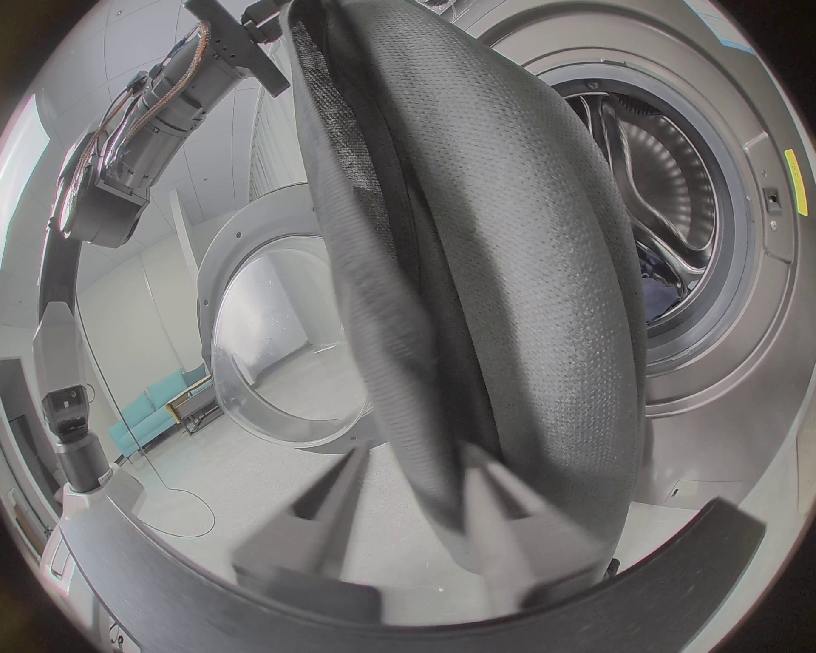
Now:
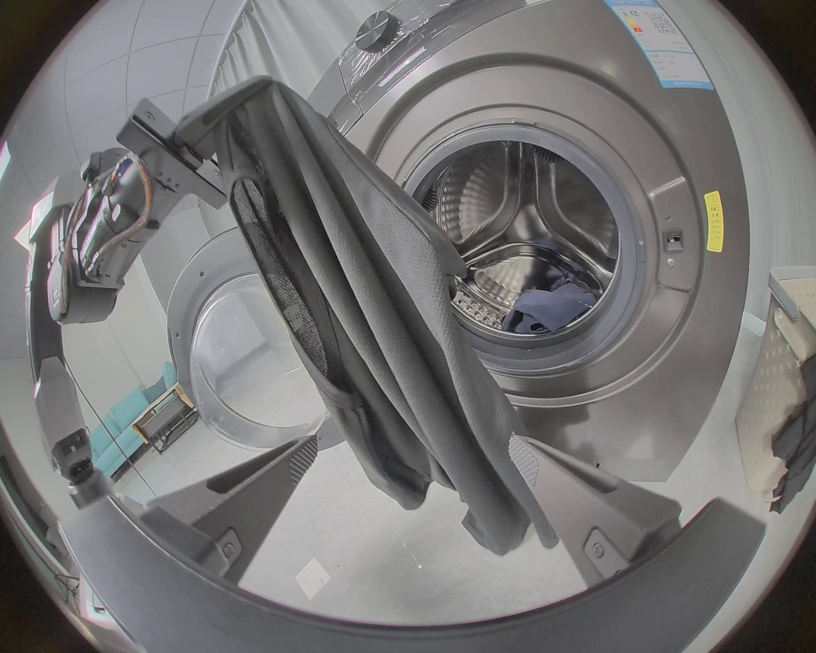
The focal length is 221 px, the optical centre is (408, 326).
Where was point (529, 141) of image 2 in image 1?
[621, 81]
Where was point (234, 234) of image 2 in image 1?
[279, 191]
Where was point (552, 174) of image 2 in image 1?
[625, 148]
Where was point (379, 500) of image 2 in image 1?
[411, 516]
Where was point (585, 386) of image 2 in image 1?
[686, 387]
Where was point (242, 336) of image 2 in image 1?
[276, 307]
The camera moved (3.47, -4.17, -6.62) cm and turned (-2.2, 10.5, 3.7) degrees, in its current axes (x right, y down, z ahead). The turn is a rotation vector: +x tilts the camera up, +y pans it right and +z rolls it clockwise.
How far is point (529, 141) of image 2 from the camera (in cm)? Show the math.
Match in image 1: (621, 81)
Lens distortion: too large to triangulate
Estimated depth ≈ 15.1 cm
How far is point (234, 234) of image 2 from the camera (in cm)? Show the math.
Match in image 1: (279, 191)
Lens distortion: too large to triangulate
Estimated depth ≈ 27.6 cm
